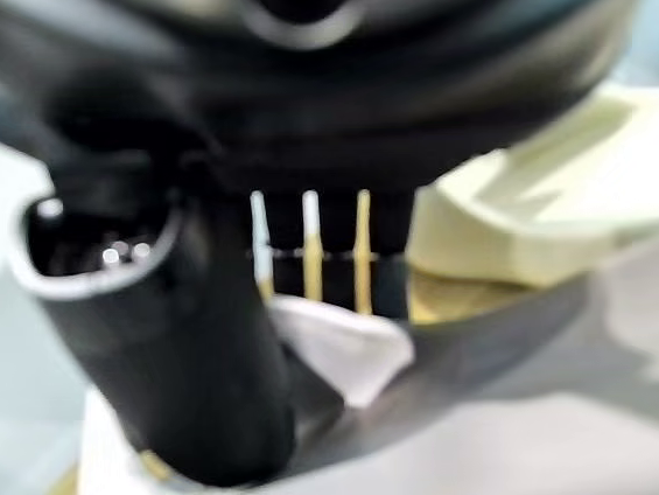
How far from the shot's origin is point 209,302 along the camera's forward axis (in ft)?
0.206

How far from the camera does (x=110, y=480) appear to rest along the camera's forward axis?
7.5 centimetres

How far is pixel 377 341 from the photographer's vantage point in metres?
0.090

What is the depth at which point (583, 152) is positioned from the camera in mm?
167

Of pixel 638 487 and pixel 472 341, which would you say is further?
pixel 472 341

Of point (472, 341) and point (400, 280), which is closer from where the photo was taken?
point (472, 341)

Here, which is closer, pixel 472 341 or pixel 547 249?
pixel 472 341

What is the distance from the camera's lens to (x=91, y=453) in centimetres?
8.1

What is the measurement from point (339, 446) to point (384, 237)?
5.9 cm

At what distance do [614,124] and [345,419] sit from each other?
0.172 meters

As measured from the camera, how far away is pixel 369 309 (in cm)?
11.0

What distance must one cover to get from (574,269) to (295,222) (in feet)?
0.354

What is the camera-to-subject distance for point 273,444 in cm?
8.4

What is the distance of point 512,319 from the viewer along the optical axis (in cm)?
8.1

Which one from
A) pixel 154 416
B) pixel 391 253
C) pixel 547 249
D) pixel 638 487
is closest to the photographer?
pixel 638 487

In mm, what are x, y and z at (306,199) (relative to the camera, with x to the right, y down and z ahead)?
(-7, -14, 103)

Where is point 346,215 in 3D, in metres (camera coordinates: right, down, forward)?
(0.005, -0.009, 0.104)

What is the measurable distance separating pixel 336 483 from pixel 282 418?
2.4 cm

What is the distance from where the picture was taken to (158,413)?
0.067m

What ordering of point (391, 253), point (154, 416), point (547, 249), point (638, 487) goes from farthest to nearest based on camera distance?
1. point (547, 249)
2. point (391, 253)
3. point (154, 416)
4. point (638, 487)

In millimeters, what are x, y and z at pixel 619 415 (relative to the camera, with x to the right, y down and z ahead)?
(46, 26, 53)

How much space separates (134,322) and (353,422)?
0.055 metres

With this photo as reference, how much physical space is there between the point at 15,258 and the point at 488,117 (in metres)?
0.076
